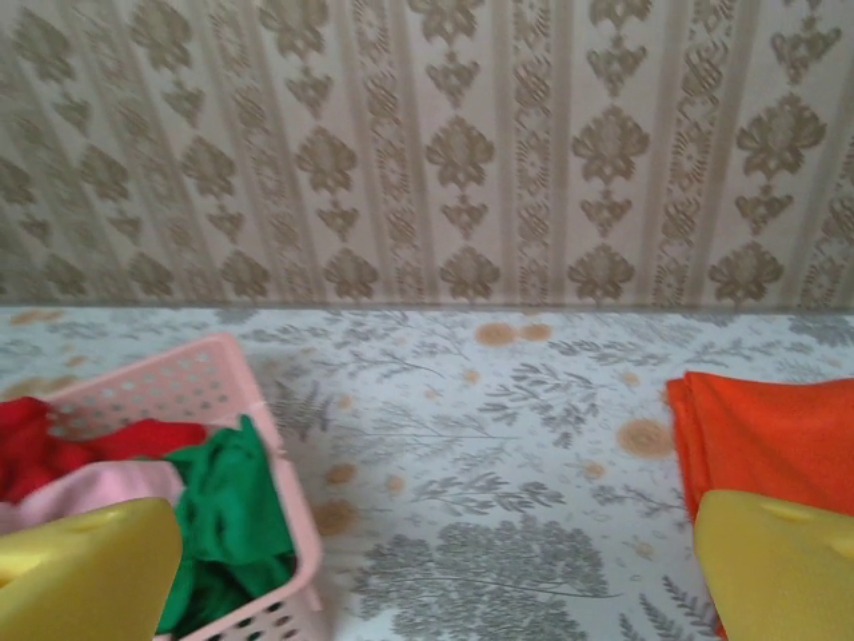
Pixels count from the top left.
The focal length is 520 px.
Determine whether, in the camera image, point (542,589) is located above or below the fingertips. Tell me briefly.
In the camera image, point (542,589) is below the fingertips.
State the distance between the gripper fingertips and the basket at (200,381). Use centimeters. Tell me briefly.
Distance from the fingertips to the basket: 39.7 centimetres.
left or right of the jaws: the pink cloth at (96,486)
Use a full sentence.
Relative to my fingers, the pink cloth at (96,486) is on my left.
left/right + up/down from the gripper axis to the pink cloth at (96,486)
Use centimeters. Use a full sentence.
The alignment correction needed for the pink cloth at (96,486) in gripper coordinates is 19.6 centimetres to the left and 14.4 centimetres down.
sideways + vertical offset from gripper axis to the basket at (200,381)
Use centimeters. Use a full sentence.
To line the gripper up with the basket at (200,381) in its own frame, it should move 19.3 centimetres to the left and 16.0 centimetres down.
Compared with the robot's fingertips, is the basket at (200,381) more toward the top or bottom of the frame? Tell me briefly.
The basket at (200,381) is closer to the top edge than the robot's fingertips.
